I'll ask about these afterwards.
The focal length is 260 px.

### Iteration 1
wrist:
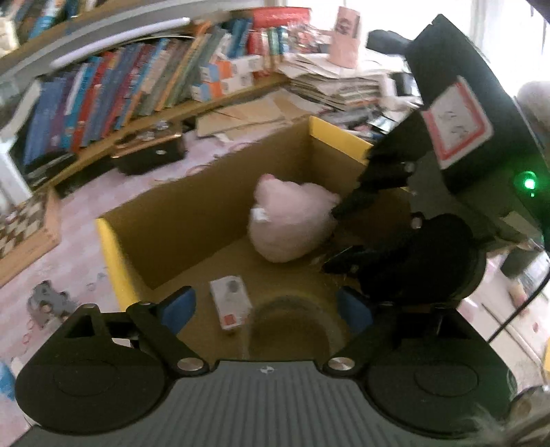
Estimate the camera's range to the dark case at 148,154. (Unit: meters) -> Somewhere near 0.392 m.
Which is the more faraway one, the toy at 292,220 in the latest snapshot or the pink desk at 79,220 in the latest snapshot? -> The pink desk lies farther out.

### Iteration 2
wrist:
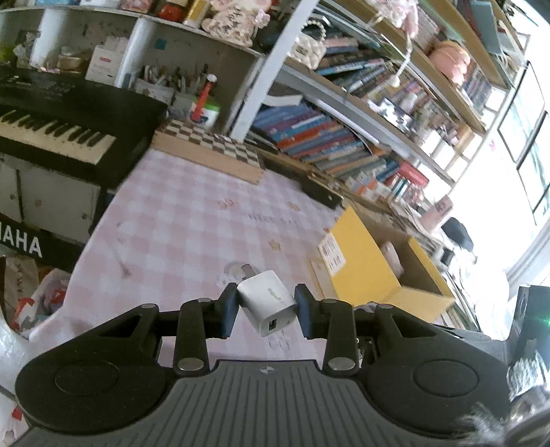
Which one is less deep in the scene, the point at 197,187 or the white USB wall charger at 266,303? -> Pretty sure it's the white USB wall charger at 266,303.
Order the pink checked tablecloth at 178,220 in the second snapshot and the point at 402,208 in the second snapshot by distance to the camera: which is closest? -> The pink checked tablecloth at 178,220 in the second snapshot, by the look of it.
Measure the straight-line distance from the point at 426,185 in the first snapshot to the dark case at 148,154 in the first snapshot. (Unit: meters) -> It comes to 0.407 m.
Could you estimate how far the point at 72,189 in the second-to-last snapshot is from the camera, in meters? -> 0.415 m, roughly.
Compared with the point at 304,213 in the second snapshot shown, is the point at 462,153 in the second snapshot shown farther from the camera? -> yep
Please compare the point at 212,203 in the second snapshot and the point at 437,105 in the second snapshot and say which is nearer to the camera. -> The nearer one is the point at 212,203 in the second snapshot.
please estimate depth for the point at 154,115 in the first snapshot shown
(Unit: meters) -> Close to 0.507 m.
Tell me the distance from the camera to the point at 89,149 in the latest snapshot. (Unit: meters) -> I'd say 0.394 m.
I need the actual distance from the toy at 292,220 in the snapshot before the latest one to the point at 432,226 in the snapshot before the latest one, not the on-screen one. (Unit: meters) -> Somewhere around 0.124 m.
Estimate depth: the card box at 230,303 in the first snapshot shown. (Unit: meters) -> The card box at 230,303 in the first snapshot shown sits about 0.229 m away.
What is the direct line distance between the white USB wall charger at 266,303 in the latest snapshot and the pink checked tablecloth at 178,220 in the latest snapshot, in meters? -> I get 0.306 m.
